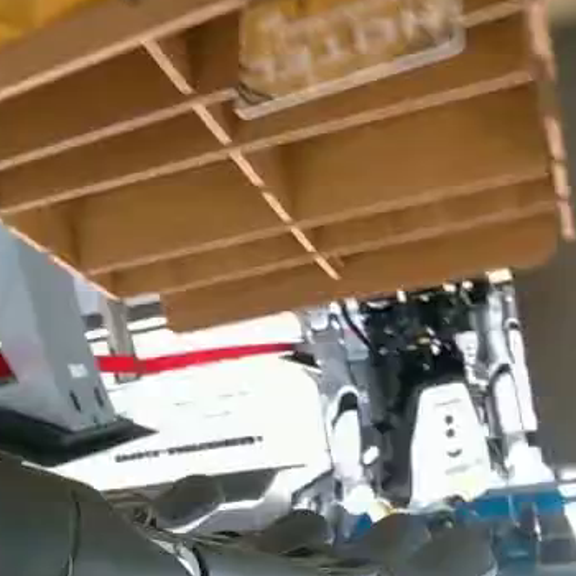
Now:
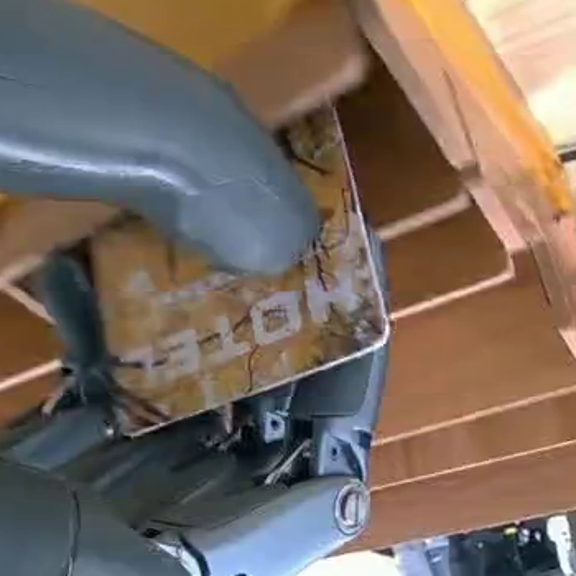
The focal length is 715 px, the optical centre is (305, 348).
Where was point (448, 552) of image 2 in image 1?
[367, 357]
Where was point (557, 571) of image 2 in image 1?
[462, 378]
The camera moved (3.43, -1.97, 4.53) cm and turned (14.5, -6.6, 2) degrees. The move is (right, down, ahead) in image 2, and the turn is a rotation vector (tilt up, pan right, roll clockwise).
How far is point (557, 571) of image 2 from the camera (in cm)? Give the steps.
In image 1: (462, 378)
Lens distortion: small
Corrected for the turn = (462, 378) rotated by (-14.5, 6.6, -2) degrees = (565, 562)
Parallax in y = 562 - 571 = -9 px, too small to triangulate
Estimated depth ~ 197.2 cm
